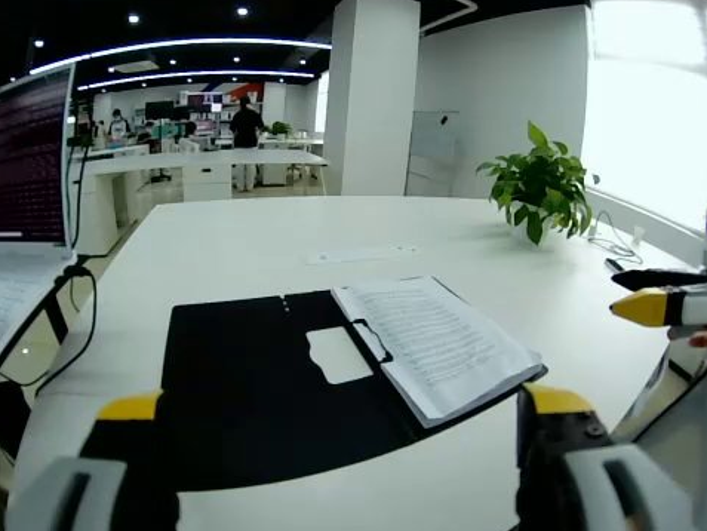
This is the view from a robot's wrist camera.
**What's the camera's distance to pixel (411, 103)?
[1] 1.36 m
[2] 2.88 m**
2

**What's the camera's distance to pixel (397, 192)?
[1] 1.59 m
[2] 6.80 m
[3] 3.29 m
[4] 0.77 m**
3

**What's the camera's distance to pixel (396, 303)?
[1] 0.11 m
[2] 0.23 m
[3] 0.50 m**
3

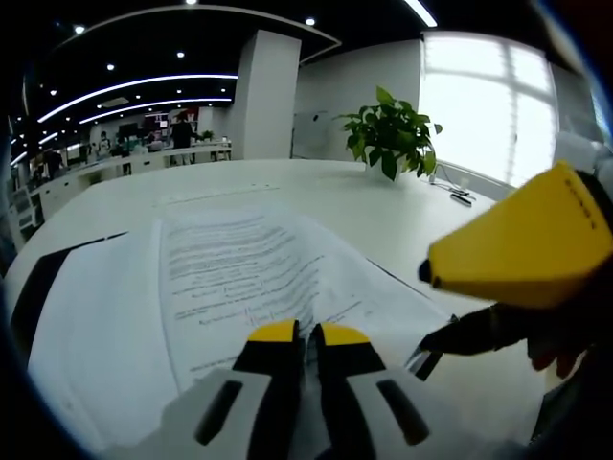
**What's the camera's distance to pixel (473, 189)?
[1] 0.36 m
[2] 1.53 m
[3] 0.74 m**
2

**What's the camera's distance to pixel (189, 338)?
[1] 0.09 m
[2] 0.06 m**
1

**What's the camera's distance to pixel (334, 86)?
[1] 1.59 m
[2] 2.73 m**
2

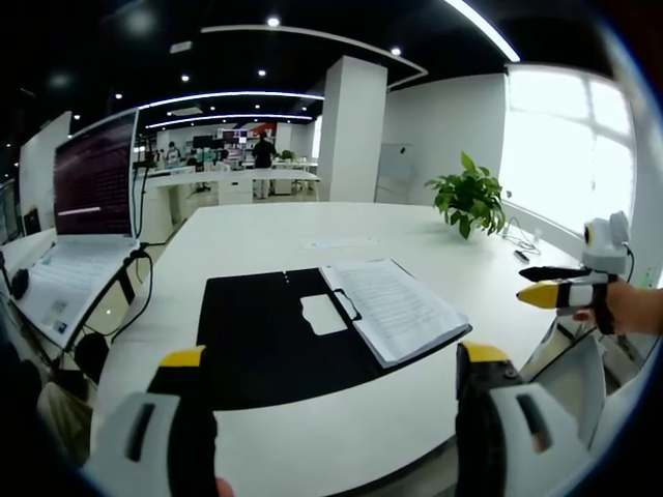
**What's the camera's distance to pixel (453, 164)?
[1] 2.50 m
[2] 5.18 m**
1

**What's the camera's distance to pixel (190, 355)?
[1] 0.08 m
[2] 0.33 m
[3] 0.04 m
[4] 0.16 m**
1

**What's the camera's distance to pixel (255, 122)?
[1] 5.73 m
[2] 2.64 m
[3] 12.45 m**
1

